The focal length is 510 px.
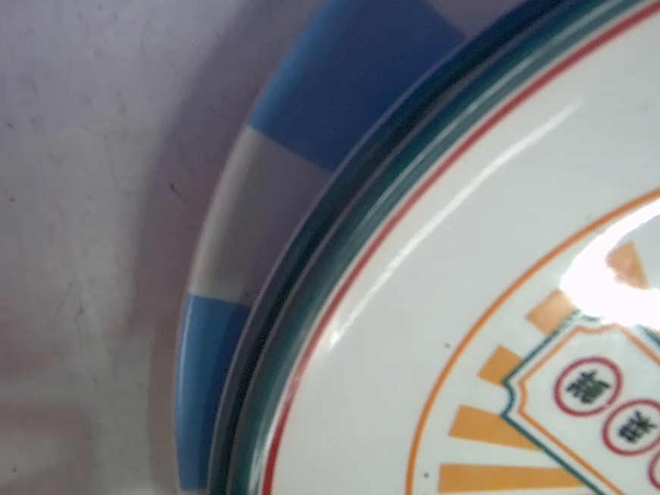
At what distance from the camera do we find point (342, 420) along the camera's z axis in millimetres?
94

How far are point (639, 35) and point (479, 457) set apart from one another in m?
0.08

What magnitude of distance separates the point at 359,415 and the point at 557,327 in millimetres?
42

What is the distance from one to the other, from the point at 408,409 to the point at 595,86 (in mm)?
60

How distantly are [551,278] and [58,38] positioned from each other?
0.10 metres

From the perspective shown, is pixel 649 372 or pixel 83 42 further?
pixel 649 372

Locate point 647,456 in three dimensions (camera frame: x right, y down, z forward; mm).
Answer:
(67, 43, 122)

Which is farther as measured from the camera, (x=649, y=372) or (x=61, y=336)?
(x=649, y=372)

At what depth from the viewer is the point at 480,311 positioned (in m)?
0.10

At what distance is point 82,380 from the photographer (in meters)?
0.10

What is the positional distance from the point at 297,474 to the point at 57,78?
0.257 ft

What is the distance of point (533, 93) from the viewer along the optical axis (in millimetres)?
85

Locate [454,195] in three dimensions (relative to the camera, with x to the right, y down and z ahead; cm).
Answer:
(1.9, -0.8, 8.8)

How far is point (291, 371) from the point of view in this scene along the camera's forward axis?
0.273 ft

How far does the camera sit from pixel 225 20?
0.307 ft

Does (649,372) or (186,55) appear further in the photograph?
(649,372)

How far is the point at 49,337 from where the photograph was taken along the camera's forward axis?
8.9 centimetres

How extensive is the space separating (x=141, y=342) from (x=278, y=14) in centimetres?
6.6

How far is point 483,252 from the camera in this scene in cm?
9.5

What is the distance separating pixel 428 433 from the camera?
0.10 m

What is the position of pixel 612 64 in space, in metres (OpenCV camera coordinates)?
(0.041, -0.026, 0.087)
